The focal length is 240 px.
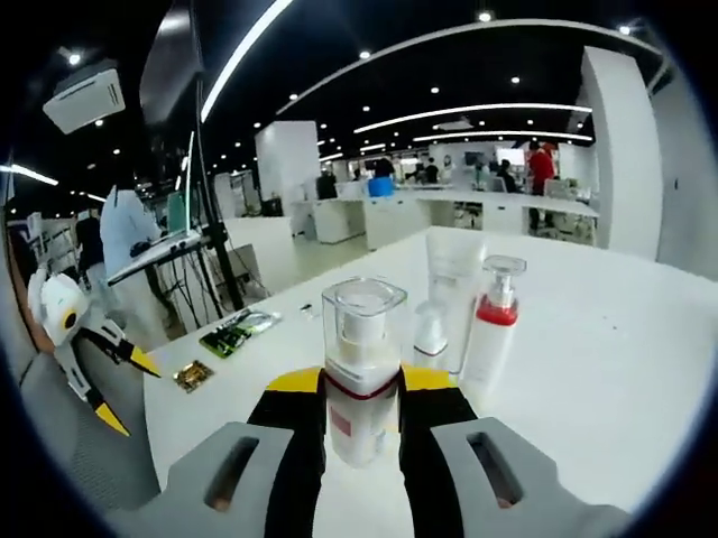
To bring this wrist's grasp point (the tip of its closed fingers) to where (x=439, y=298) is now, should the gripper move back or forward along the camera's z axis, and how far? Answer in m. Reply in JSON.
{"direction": "forward", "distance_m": 0.083}

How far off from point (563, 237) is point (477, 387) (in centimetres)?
401.9

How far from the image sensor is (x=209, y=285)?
136.9cm

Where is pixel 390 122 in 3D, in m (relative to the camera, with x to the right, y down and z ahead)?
(0.697, -3.305, 4.802)

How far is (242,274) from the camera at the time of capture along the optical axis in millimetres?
1954

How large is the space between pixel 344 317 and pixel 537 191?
4.122m

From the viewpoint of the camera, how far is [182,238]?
41.4 centimetres

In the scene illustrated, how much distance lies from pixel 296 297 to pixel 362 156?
17.701ft

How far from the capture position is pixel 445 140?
4.843 metres

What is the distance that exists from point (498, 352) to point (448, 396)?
0.445 ft

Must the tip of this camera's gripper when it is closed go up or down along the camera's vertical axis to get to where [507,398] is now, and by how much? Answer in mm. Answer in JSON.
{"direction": "down", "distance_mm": 100}

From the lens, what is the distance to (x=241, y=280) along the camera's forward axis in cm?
195.6

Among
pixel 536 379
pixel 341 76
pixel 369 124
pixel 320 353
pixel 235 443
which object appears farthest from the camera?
pixel 369 124

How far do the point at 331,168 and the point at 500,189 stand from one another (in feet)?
11.971

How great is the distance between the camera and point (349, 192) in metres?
3.380

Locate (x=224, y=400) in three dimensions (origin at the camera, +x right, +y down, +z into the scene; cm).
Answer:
(-18.2, 18.3, 24.0)

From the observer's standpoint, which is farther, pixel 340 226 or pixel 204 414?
pixel 340 226

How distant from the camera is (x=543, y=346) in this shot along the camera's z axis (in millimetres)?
258

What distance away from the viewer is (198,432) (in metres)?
0.181

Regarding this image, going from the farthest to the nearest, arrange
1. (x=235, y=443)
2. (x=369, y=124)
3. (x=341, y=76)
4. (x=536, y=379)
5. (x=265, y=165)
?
1. (x=369, y=124)
2. (x=265, y=165)
3. (x=341, y=76)
4. (x=536, y=379)
5. (x=235, y=443)

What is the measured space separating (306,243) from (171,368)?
3.811 m

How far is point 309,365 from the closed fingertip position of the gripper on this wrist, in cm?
22.0

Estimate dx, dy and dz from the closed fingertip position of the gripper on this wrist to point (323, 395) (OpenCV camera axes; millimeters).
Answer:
(-27, 0, -39)

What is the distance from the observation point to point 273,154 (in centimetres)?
401.6

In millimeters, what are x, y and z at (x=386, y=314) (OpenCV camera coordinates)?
(10, 19, 90)
